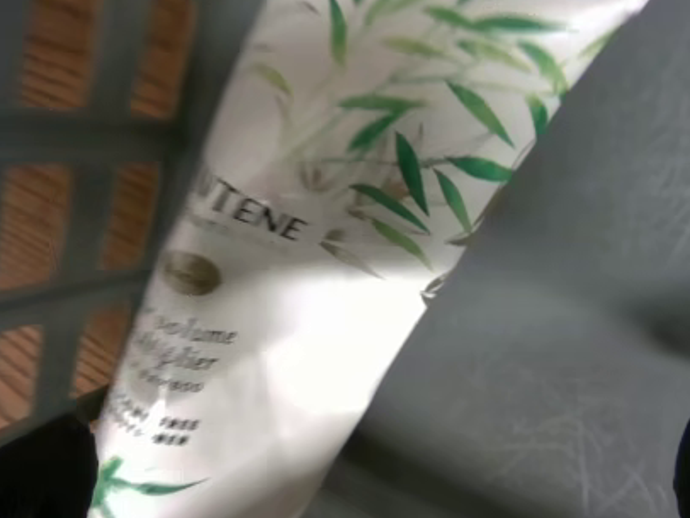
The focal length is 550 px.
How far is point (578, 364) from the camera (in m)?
0.122
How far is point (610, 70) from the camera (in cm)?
10.8
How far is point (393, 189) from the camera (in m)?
0.100
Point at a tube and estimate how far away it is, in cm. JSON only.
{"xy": [422, 45], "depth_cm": 9.2}
